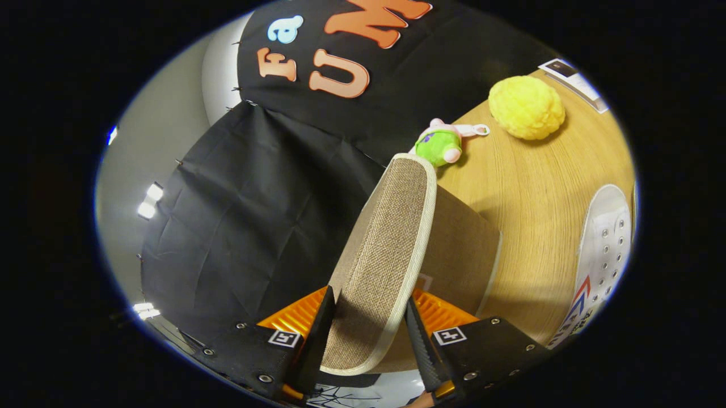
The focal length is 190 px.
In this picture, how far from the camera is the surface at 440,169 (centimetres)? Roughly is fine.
52 cm
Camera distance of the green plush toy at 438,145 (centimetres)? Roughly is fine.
41 cm
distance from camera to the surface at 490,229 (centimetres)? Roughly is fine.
22 cm
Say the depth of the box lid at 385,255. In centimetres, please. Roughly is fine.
12 cm
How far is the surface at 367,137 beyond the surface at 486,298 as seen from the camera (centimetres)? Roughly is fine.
82 cm
